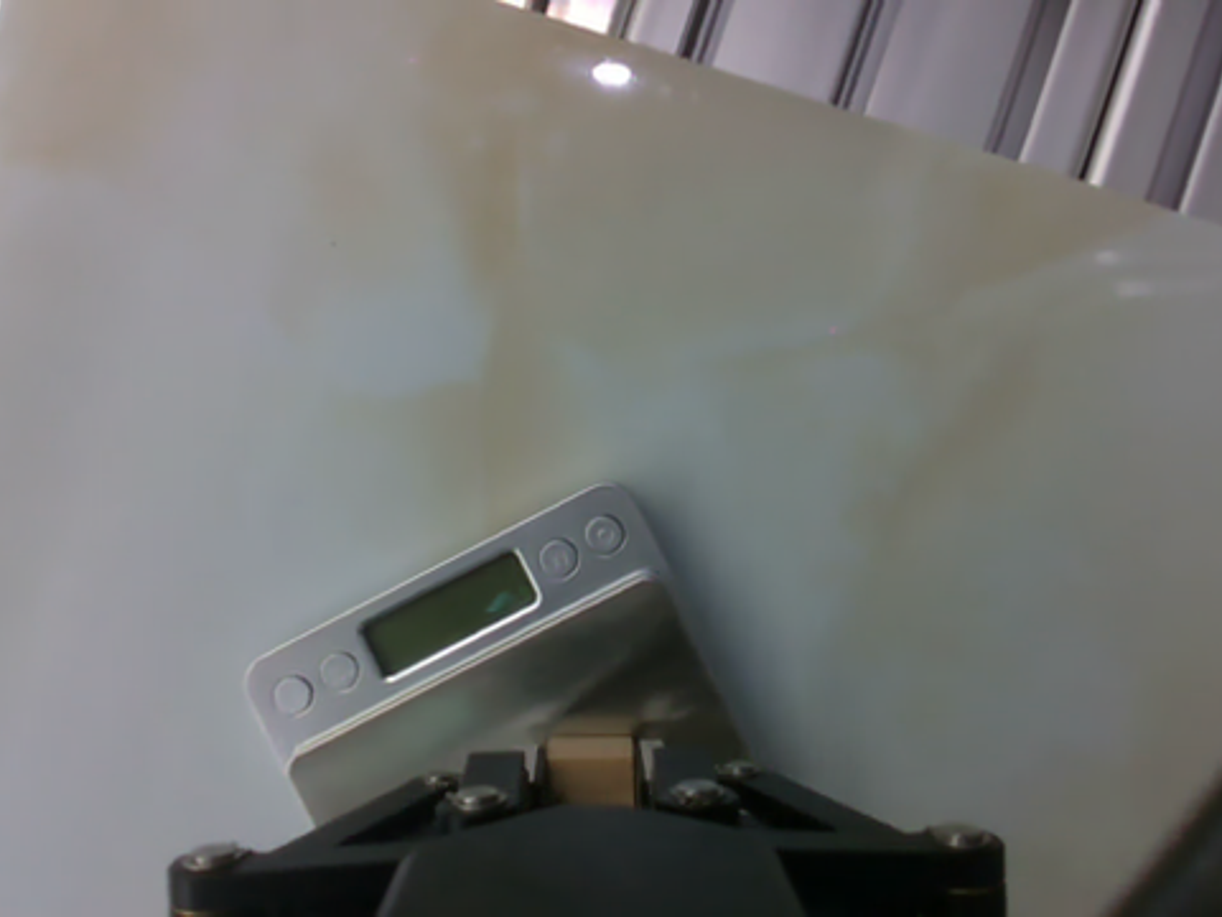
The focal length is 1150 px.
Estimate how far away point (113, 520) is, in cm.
29.1
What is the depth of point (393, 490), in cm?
28.8
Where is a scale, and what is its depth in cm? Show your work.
Position in the image: (525, 648)
Endpoints: (300, 793), (677, 615)
Span in pixels = √((677 − 300)² + (793 − 615)²) = 417 px
Real span ≈ 9.9 cm
Distance = focal length × real span ÷ span in pixels = 1150 × 9.9 ÷ 417 = 27.3 cm
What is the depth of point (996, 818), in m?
0.281
